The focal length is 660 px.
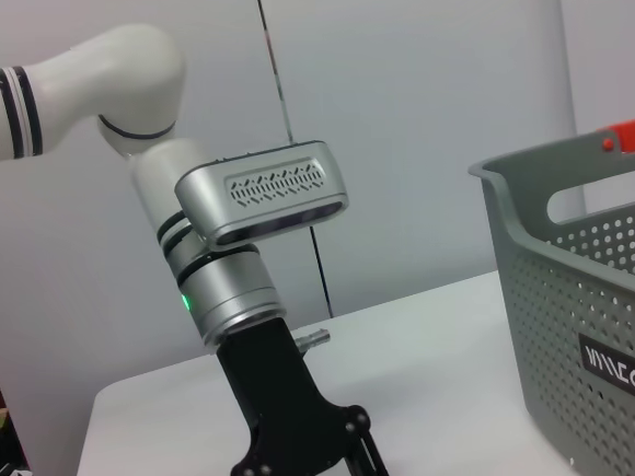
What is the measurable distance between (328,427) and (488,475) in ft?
0.409

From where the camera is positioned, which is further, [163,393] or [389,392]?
[163,393]

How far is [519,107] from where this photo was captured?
2.704 feet

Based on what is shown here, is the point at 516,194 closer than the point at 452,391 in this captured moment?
Yes

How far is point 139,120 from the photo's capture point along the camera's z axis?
48.1 centimetres

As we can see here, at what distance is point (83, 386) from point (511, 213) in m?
0.574

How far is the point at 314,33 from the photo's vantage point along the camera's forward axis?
2.522 ft

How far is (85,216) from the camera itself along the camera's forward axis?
74.9 centimetres

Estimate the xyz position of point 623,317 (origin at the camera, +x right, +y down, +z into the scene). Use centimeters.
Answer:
(14.5, 3.8, 31.5)

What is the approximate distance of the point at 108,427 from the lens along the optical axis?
64.5cm

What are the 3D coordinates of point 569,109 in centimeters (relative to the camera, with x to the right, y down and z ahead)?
(31.4, -16.0, 83.2)

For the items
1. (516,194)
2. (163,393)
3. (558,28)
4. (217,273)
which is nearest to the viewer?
(217,273)

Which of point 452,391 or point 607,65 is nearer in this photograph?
point 452,391

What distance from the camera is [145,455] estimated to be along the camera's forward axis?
57.6cm

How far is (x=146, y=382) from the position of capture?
2.404 ft

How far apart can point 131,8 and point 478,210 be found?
47.5 cm

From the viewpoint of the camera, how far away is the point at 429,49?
0.793 metres

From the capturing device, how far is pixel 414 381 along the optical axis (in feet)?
1.948

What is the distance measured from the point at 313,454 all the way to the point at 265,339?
0.074m

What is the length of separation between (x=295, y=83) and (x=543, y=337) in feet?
1.533

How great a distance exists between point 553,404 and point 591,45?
486mm

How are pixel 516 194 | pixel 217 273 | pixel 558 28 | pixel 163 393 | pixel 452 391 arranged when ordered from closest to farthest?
pixel 217 273
pixel 516 194
pixel 452 391
pixel 163 393
pixel 558 28

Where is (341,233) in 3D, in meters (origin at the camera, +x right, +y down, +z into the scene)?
(0.030, -0.005, 0.829)
